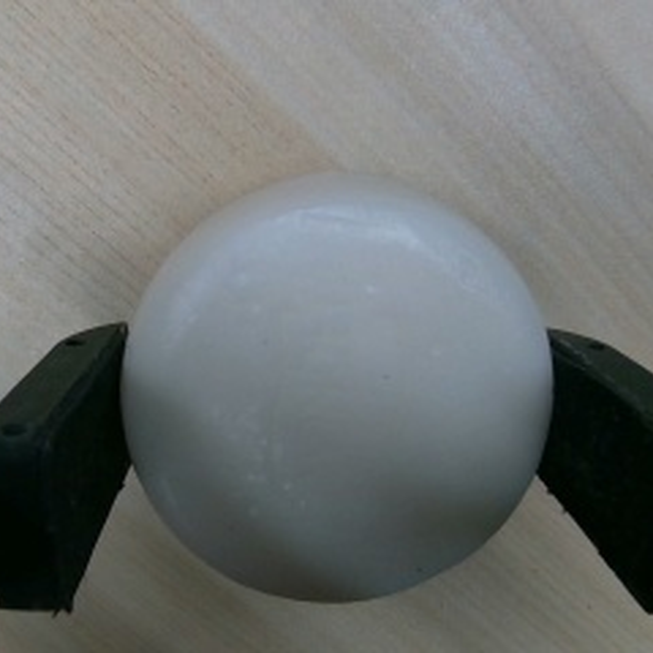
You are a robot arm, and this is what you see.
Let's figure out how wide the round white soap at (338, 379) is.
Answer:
2.2 in
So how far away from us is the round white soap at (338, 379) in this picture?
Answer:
2.9 in
